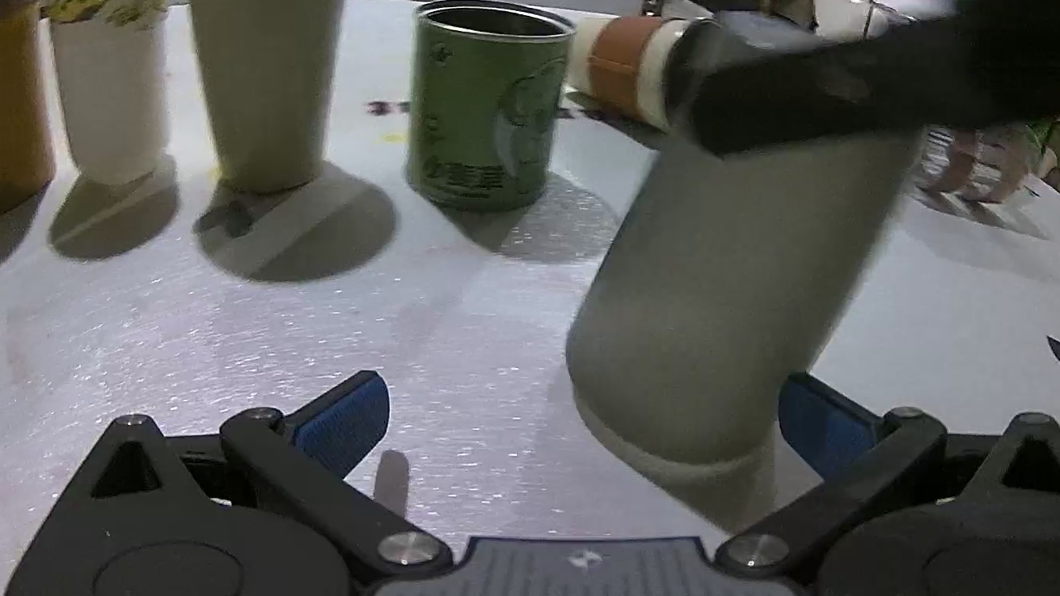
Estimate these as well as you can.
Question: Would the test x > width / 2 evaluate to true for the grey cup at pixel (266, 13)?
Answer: no

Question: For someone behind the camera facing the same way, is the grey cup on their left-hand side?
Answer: yes

